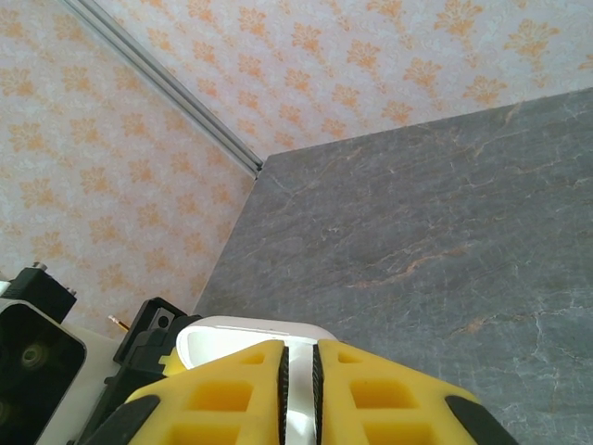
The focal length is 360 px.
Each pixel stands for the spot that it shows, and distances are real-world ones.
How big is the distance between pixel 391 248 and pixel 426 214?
7.1 cm

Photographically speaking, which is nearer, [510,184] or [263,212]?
[510,184]

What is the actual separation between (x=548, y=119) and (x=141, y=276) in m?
0.76

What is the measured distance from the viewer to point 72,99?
66.4cm

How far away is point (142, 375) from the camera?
0.15 meters

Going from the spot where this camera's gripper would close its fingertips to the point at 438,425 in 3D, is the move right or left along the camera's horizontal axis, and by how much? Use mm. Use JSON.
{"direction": "right", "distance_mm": 21}

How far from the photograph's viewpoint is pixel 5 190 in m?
0.59

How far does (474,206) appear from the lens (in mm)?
484

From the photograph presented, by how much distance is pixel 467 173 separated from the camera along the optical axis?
1.703 feet

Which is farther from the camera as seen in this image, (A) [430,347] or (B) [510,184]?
(B) [510,184]

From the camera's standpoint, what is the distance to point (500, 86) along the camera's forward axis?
0.52 metres

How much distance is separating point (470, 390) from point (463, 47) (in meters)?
0.43

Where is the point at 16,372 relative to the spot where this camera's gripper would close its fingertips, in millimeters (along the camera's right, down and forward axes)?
(-91, 14, 22)

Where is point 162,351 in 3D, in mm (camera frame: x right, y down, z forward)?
(-57, 55, 150)

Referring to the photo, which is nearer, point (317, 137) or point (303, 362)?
point (303, 362)

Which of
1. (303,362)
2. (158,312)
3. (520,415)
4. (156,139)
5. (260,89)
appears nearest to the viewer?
(303,362)

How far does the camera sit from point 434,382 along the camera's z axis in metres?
0.07

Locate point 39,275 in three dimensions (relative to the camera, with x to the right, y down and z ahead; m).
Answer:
(-0.099, 0.021, 0.136)

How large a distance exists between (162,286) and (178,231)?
0.412 ft

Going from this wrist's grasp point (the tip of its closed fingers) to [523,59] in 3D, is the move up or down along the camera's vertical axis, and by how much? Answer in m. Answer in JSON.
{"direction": "up", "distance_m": 0.248}

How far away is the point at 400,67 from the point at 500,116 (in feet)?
0.55

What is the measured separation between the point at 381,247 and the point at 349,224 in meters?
0.08

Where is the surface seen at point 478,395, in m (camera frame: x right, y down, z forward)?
(0.182, 0.179, 0.366)

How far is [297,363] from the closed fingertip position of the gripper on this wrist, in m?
0.02

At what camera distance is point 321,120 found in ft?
2.40

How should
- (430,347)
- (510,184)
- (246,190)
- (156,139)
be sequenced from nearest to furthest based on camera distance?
(430,347) → (510,184) → (156,139) → (246,190)

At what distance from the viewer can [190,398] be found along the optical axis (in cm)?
6.6
